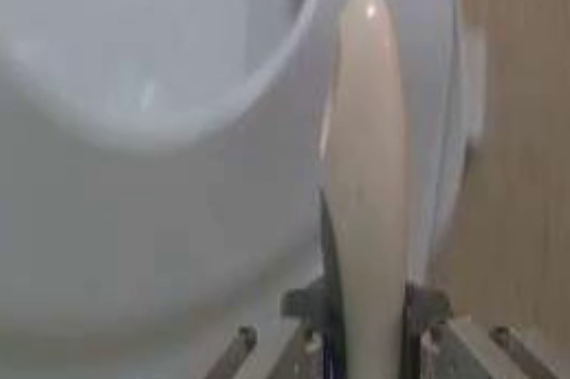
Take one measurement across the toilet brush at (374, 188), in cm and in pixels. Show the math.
Actual span ≈ 2.2 cm
Edge pixels: (322, 188), (406, 188)
Span in the image = 406 - 322 = 84 px
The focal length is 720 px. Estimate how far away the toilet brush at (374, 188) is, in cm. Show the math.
Distance from the camera = focal length × actual span / span in the image = 720 × 2.2 / 84 = 18.9 cm
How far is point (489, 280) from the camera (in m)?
0.764
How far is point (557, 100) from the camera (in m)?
0.712
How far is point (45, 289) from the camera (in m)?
0.306
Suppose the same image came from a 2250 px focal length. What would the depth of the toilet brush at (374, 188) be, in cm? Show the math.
Distance from the camera = focal length × actual span / span in the image = 2250 × 2.2 / 84 = 58.9 cm
